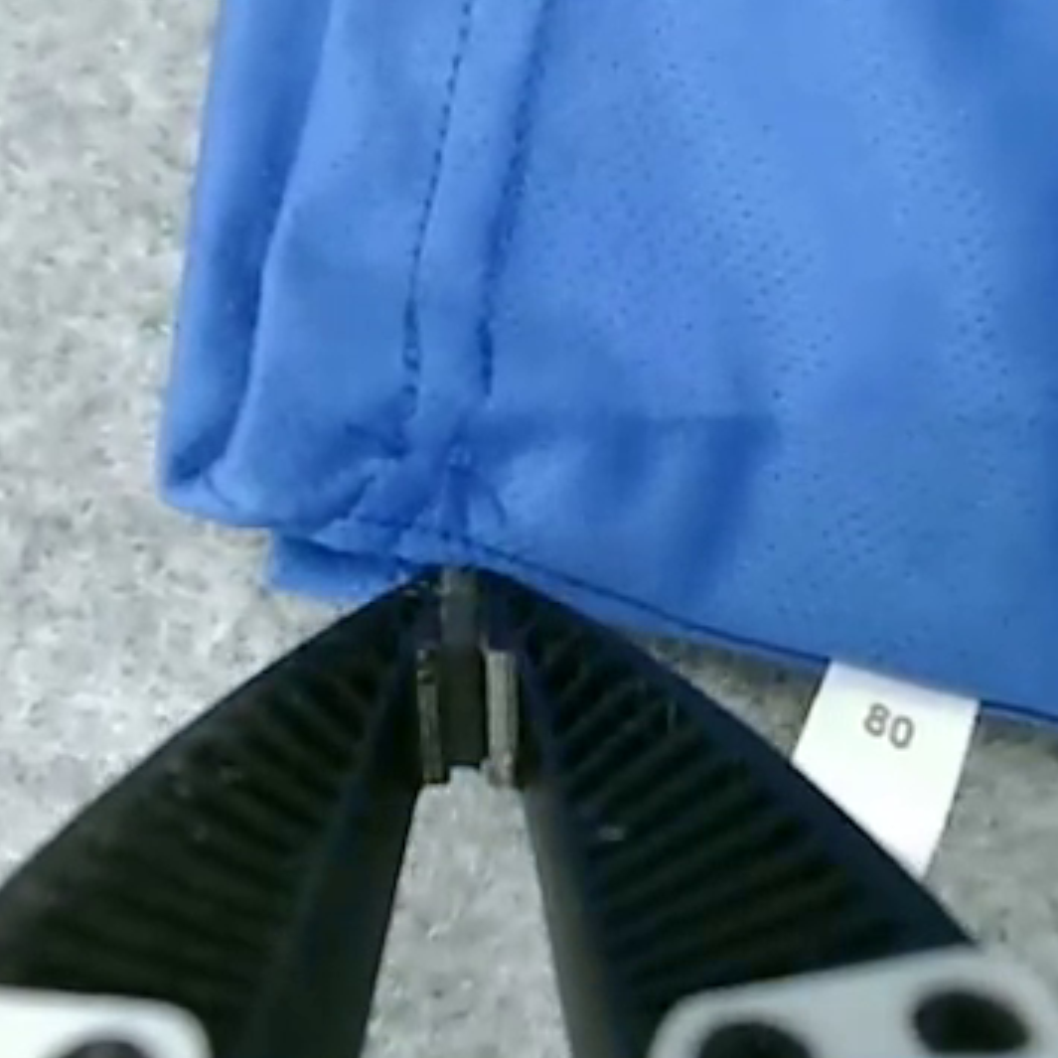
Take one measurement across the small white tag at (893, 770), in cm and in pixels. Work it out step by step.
Physical size: about 1.7 cm
Edges: (798, 739), (954, 790)
Apparent size = sqrt((954 - 798)^2 + (790 - 739)^2) = 164 px
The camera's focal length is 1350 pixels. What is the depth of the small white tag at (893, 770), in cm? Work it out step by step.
Depth = focal length * physical size / apparent size = 1350 * 1.7 / 164 = 14.0 cm
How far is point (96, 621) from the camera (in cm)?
13.5
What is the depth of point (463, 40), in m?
0.120
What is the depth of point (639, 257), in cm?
12.3
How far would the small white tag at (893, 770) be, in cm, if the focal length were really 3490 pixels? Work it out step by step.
Depth = focal length * physical size / apparent size = 3490 * 1.7 / 164 = 36.2 cm
